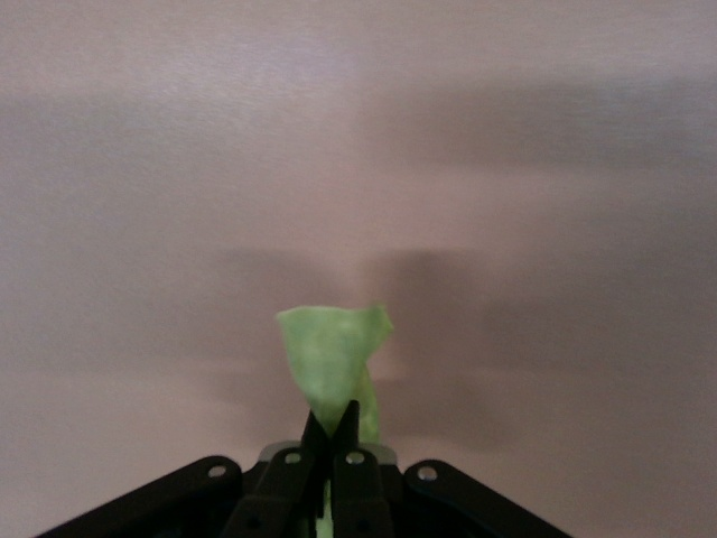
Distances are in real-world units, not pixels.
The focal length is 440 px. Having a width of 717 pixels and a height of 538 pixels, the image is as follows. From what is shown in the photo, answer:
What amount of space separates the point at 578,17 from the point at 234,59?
0.132 m

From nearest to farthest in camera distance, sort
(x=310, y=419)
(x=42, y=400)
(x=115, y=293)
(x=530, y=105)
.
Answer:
(x=310, y=419)
(x=530, y=105)
(x=115, y=293)
(x=42, y=400)

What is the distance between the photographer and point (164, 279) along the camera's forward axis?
21.3 cm

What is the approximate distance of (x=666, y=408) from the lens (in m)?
0.210

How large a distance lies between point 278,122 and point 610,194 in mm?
141

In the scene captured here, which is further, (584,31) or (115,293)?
(115,293)

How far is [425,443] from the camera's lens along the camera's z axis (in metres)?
0.232

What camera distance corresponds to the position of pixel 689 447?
8.52 inches

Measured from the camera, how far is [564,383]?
211 mm

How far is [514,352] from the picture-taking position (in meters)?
0.208

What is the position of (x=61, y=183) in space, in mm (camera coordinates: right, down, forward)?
(-141, -42, 201)

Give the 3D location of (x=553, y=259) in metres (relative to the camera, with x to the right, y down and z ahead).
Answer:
(0.084, -0.006, 0.190)

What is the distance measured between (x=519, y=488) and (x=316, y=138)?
0.692 feet

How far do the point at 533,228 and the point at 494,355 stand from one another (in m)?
0.065

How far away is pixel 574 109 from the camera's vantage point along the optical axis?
16.8 cm

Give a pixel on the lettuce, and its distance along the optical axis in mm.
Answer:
[331,353], 144 mm

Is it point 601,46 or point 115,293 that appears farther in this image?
point 115,293

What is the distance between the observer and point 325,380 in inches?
5.62
